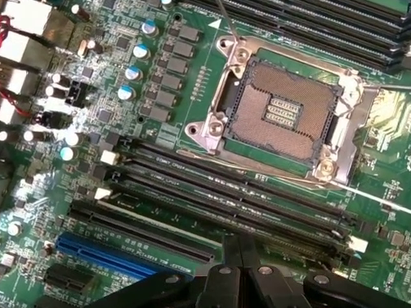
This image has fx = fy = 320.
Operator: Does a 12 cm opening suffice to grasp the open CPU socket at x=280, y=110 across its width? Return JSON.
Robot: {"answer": true}
